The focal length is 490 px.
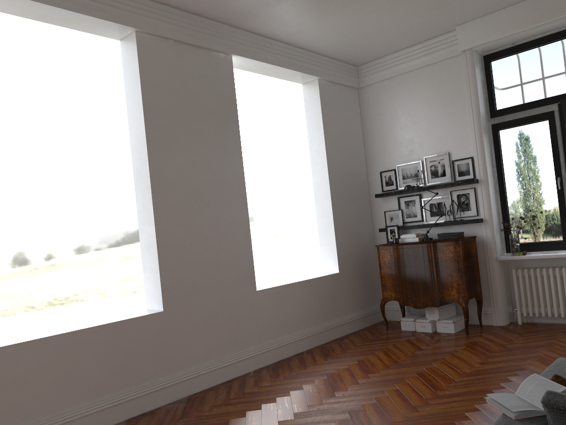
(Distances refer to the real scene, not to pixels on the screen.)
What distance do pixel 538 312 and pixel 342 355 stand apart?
263 cm

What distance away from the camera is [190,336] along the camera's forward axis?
16.4 ft

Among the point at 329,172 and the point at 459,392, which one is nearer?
the point at 459,392

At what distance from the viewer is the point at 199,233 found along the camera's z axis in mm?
5191

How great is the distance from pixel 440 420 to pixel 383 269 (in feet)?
10.9

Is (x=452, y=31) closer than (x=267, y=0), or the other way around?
(x=267, y=0)

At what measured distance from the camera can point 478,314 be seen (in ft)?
21.3

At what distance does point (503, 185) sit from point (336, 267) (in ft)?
8.20

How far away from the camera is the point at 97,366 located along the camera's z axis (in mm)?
4243

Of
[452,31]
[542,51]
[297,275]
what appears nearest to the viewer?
[542,51]

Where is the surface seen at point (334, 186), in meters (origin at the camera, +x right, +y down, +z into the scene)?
(0.74, -0.52, 7.04)

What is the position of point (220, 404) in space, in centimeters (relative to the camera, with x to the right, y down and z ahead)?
(-57, 167, 453)

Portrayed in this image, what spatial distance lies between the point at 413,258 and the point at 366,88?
2.83m

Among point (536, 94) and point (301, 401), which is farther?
point (536, 94)

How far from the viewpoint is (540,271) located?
6.24 meters

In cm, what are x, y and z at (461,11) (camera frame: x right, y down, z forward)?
(220, -261, 604)

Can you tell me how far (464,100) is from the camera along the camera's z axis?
661cm

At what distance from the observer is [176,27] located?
5.15 metres

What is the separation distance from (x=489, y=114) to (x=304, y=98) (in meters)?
2.56

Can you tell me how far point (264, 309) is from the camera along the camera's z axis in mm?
5782

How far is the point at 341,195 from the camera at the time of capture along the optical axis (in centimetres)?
715

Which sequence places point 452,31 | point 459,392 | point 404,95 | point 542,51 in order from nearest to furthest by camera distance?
point 459,392
point 542,51
point 452,31
point 404,95

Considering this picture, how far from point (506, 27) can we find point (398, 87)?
1646mm
